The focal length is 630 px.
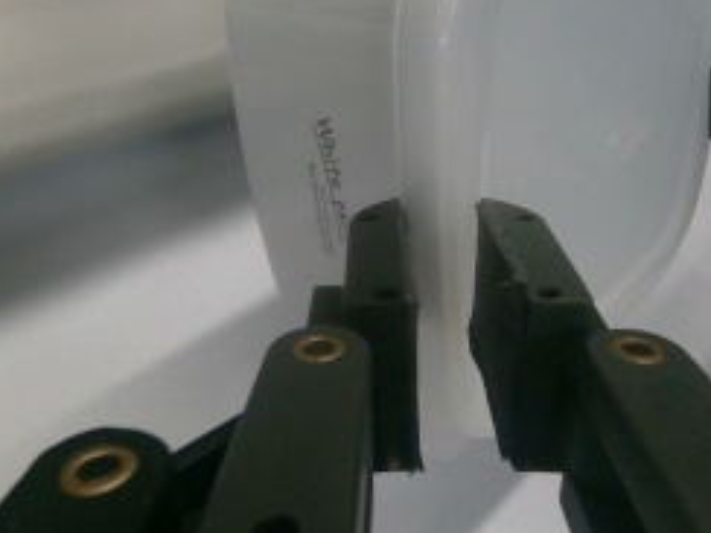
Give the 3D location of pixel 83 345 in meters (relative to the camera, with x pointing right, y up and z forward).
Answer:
(-0.075, -0.022, 0.181)

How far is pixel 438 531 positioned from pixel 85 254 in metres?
0.13

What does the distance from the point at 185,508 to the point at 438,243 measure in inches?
2.67

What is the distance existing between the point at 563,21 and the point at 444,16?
52 mm

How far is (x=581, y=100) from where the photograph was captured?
155 millimetres

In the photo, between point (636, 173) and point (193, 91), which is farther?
point (193, 91)

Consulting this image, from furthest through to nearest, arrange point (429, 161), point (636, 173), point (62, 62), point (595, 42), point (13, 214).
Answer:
point (62, 62)
point (13, 214)
point (636, 173)
point (595, 42)
point (429, 161)

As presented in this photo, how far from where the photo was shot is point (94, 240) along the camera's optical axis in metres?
0.20

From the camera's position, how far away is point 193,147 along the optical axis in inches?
9.44

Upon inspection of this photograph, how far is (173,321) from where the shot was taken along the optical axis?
19.4 cm

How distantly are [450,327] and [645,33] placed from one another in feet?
0.31

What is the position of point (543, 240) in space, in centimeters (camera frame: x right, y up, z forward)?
(2.9, 0.4, 9.7)

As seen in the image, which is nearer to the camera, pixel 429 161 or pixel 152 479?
pixel 152 479

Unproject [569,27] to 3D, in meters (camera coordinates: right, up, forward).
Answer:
(0.049, 0.055, 0.142)

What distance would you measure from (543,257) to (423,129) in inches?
1.26

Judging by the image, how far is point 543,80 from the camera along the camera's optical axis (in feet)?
0.47

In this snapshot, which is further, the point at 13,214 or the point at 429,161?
the point at 13,214

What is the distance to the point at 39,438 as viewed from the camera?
163 mm

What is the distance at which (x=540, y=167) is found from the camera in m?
0.15

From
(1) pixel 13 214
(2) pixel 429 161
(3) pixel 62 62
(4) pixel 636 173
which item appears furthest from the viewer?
(3) pixel 62 62

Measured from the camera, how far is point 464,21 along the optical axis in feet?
0.34

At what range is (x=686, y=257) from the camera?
29.3cm

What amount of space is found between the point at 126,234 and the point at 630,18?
16.0 centimetres
